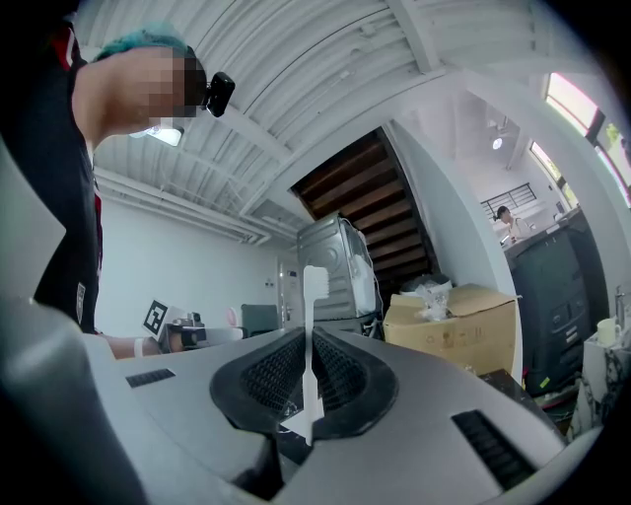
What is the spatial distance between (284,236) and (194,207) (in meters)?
1.49

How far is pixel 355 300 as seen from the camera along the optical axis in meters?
0.95

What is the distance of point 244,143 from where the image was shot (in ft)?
4.36

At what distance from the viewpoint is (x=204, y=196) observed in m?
1.87

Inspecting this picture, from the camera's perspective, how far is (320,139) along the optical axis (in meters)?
1.23

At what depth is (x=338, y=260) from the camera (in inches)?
43.08

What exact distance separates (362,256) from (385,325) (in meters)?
0.76

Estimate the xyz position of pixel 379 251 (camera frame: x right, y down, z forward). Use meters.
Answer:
(1.021, -0.026, 2.197)

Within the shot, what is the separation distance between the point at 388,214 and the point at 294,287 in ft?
6.94

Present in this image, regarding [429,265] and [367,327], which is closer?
[367,327]

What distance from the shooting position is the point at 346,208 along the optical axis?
1.93 meters

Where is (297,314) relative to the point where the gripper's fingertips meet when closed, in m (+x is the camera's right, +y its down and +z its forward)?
(-0.295, 1.110, 2.586)

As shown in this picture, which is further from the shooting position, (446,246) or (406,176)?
(406,176)

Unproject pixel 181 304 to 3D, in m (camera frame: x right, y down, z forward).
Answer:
(-1.735, 0.682, 1.534)

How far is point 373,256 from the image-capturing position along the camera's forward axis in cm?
224.8

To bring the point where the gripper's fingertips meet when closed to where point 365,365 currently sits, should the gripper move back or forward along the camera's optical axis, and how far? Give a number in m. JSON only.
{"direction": "back", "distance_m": 0.052}

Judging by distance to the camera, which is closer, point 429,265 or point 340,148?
point 340,148

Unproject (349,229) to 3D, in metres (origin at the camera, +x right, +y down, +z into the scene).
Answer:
(0.315, -0.203, 1.263)

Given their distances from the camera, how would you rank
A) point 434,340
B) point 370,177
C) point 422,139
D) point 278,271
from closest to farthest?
point 434,340 → point 422,139 → point 370,177 → point 278,271

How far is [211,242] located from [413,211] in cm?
294.7

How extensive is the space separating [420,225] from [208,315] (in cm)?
314.7

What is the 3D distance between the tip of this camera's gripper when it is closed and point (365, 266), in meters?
1.13

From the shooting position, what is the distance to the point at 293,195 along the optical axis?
6.132 feet

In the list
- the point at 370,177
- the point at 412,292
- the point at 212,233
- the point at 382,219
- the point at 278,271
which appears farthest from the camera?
the point at 278,271

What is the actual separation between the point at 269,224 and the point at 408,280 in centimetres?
245.9

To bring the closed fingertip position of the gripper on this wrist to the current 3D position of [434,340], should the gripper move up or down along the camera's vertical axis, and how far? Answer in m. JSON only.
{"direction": "down", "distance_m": 0.275}

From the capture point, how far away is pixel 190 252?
1826 mm
